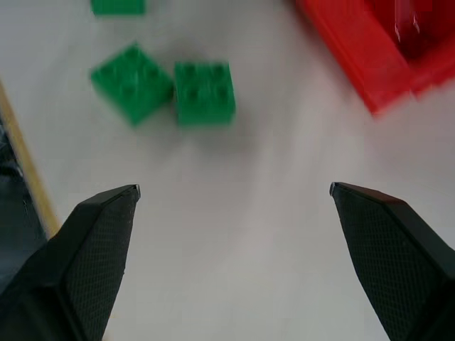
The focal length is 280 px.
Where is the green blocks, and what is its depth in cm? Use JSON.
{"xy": [205, 92], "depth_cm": 15.9}
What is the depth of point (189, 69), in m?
0.162
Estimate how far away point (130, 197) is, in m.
0.094
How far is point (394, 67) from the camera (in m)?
0.157
